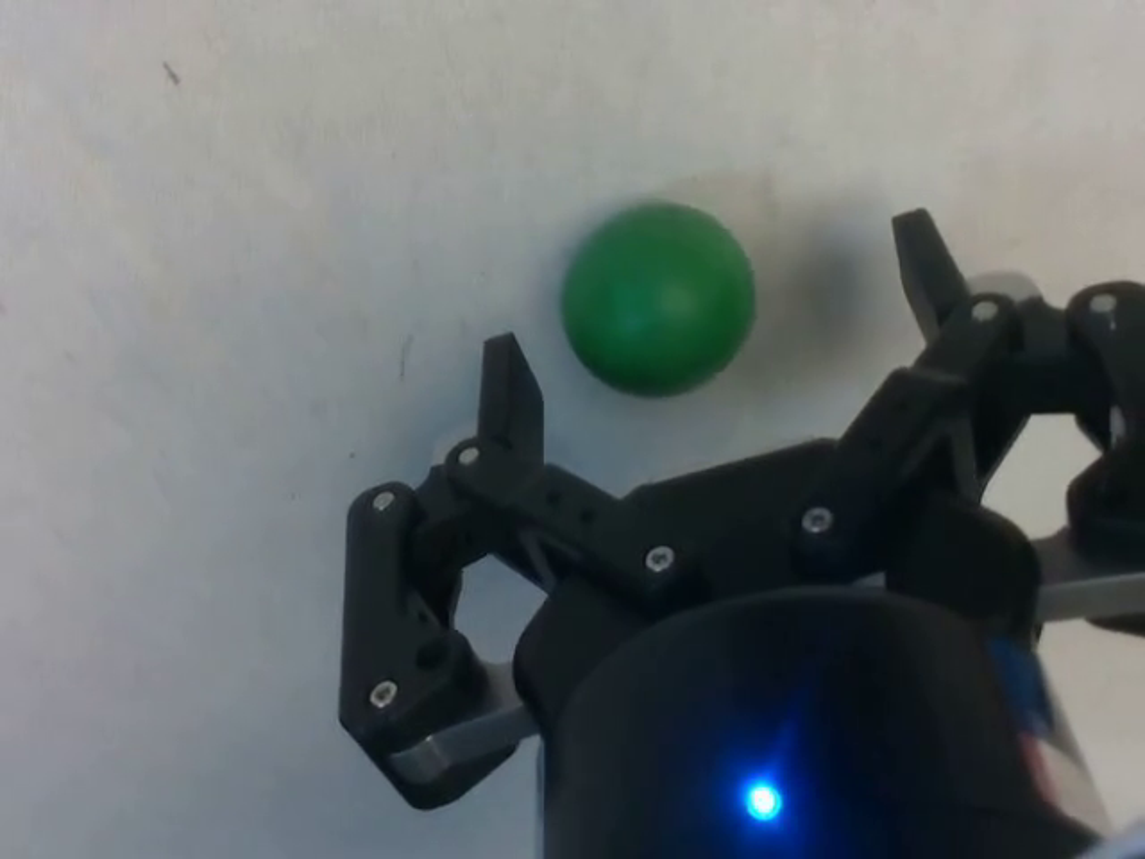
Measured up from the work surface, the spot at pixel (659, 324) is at 0.038 m.
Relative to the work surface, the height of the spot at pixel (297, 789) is 0.000 m.
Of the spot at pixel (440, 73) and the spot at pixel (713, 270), the spot at pixel (713, 270) is higher.
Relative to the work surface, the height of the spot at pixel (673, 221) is 0.023 m.
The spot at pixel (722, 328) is 0.036 m above the work surface.
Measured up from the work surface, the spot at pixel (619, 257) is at 0.029 m.
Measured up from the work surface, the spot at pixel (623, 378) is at 0.034 m.
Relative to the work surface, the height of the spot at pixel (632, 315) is 0.037 m.
